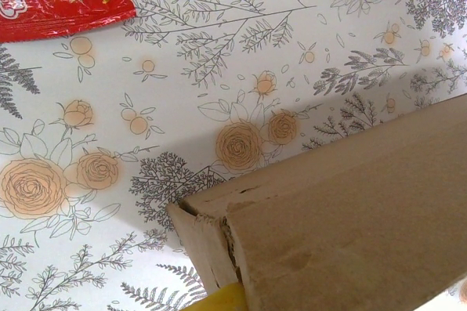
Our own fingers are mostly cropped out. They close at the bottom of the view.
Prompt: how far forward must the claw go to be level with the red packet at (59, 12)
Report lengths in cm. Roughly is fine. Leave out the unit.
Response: 14

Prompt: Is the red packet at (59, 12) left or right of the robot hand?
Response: left

